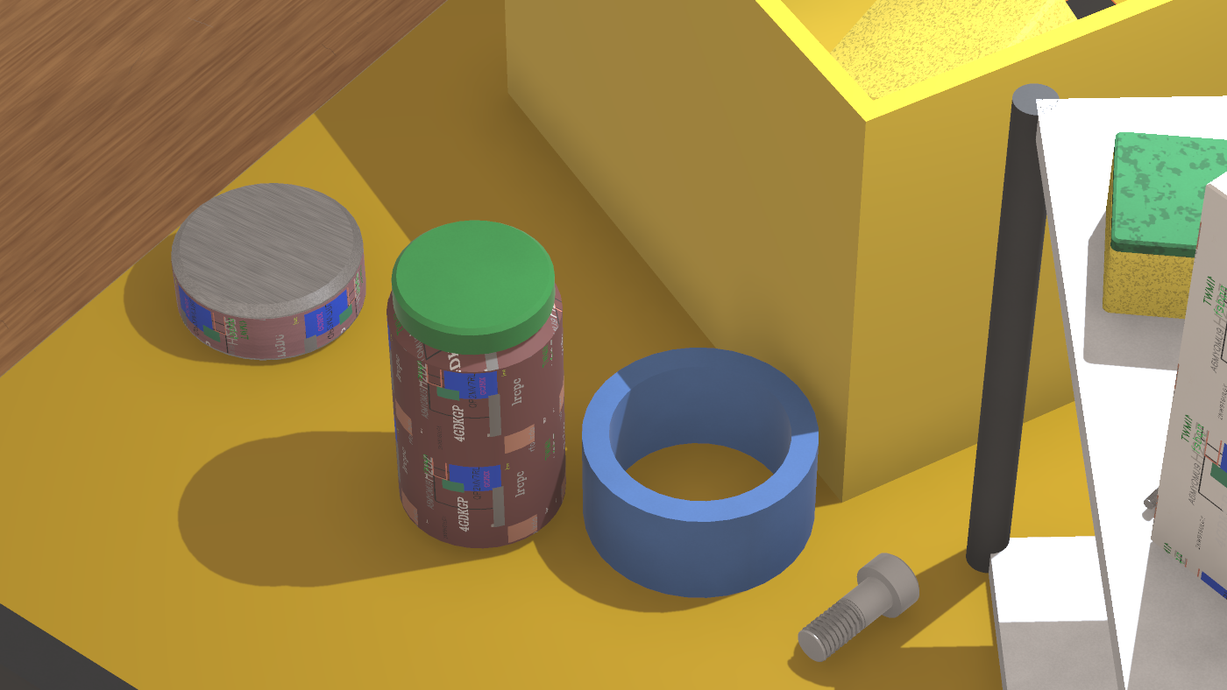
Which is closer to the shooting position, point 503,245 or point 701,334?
point 503,245

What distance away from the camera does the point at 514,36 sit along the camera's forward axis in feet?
5.53

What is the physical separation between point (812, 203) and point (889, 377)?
0.295 ft

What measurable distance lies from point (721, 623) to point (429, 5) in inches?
62.58

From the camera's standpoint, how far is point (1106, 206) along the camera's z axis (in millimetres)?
1286

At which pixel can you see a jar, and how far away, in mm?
[478, 383], 1442 mm

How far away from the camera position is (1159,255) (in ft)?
4.04

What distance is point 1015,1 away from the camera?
1.54 metres

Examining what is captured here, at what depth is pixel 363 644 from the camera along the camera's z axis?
1.49 meters

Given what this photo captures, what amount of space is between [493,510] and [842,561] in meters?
0.15

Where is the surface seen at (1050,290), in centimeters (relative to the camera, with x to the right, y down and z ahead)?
(18.3, -2.3, 151.5)

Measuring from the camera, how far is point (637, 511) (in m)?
1.48

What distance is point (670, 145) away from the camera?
5.129 ft

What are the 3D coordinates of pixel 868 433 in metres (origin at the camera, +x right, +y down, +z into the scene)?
(0.107, 0.037, 1.515)

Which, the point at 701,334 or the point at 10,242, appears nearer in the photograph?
the point at 701,334

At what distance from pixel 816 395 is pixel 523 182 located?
0.22 metres

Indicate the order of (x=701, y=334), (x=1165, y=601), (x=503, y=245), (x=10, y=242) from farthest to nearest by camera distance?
(x=10, y=242) → (x=701, y=334) → (x=503, y=245) → (x=1165, y=601)

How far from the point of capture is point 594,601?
1.50 meters
